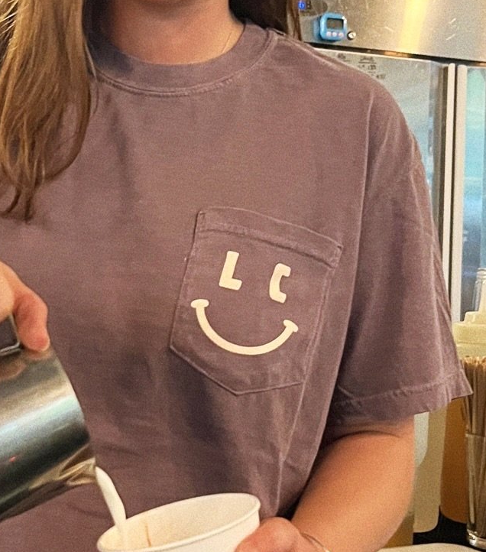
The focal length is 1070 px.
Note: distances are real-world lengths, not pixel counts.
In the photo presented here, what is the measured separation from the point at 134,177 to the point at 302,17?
2.32m

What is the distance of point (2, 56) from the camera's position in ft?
3.02

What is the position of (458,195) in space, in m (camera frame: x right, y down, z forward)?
(0.65, -0.25, 3.35)

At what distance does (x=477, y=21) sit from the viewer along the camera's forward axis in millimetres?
3408

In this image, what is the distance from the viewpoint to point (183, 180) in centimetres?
89

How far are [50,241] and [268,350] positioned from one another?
0.20 metres

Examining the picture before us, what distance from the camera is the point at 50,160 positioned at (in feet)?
2.87

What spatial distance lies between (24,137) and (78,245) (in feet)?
0.32

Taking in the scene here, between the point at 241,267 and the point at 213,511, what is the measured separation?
233 mm

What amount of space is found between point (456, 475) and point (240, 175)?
68 cm

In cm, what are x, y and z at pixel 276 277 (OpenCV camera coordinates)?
(3, 0, 90)

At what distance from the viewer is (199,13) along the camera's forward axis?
0.94 metres

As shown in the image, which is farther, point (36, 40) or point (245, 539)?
point (36, 40)

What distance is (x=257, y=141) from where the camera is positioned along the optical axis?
923 millimetres

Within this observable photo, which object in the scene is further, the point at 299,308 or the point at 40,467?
the point at 299,308

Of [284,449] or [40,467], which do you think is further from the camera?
[284,449]

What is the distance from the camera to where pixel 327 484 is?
94 centimetres

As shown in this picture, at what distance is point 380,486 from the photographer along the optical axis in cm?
94

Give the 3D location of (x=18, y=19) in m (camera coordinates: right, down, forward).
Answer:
(-0.20, -0.23, 0.92)

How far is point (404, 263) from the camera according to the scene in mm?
962

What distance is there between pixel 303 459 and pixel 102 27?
42cm
